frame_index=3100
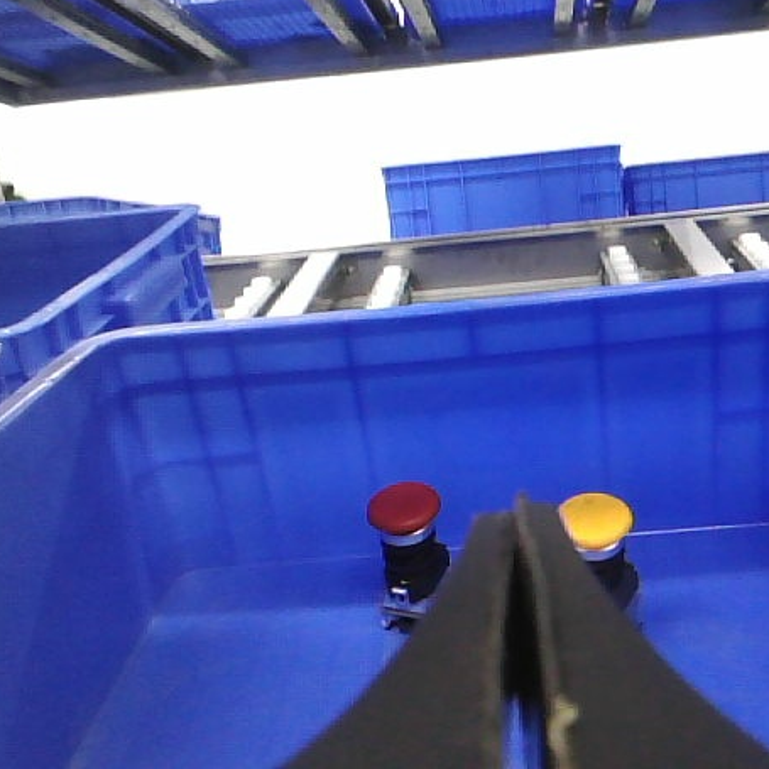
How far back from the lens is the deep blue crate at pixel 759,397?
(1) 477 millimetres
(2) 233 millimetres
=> (1)
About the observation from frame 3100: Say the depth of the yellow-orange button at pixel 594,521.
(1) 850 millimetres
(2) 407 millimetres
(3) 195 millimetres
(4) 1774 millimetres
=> (2)
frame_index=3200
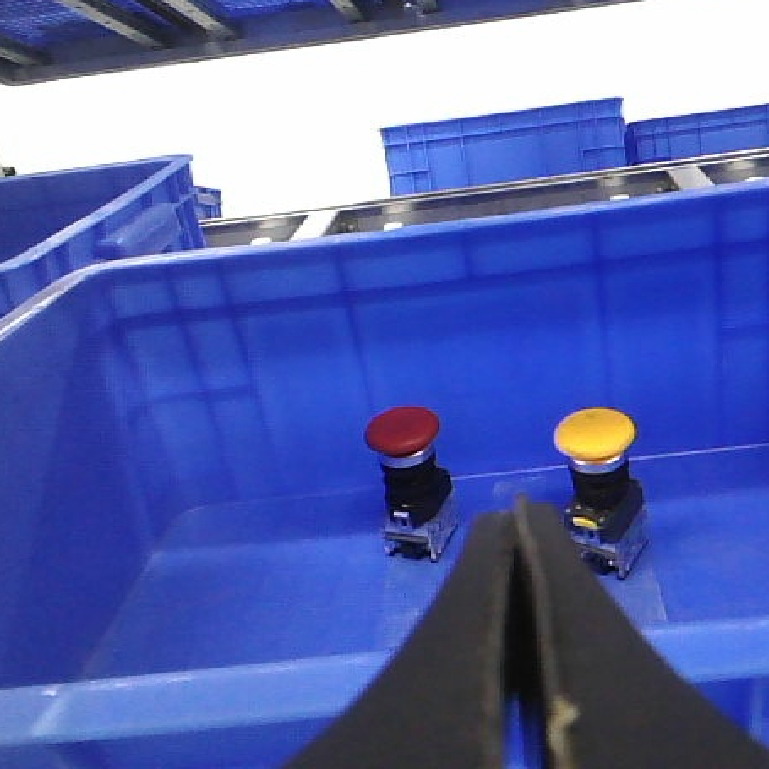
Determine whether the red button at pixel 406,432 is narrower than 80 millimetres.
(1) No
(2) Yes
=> (2)
